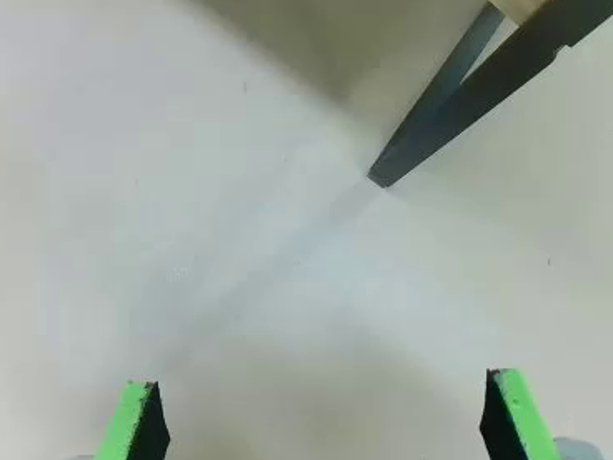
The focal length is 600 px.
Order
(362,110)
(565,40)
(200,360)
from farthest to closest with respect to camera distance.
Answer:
(362,110), (200,360), (565,40)

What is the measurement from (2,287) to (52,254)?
2.9 cm

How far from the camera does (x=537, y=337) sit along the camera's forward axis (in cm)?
27.6

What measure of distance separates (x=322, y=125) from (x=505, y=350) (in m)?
0.14

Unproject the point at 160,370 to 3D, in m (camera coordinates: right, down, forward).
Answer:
(-0.063, 0.061, 0.251)

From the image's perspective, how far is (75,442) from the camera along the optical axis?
0.24m

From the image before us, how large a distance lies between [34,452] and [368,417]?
152 mm

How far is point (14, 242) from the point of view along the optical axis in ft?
0.81

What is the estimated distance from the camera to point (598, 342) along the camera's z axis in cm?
28.0

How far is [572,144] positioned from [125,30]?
0.764 ft

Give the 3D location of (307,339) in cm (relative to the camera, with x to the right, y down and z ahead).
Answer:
(0.0, 4.8, 26.1)

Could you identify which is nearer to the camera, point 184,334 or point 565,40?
point 565,40

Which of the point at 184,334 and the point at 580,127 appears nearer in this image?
the point at 184,334

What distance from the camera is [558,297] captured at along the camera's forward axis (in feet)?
0.92

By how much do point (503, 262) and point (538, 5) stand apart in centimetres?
17.8

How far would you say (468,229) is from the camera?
0.911 ft

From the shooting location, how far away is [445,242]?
27.5cm

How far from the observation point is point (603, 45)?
305 millimetres

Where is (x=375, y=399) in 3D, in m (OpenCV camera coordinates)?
(0.031, 0.076, 0.262)

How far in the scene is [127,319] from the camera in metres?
0.25

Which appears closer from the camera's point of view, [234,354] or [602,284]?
[234,354]

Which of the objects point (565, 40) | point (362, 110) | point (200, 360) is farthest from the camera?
point (362, 110)

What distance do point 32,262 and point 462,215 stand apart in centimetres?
19.9
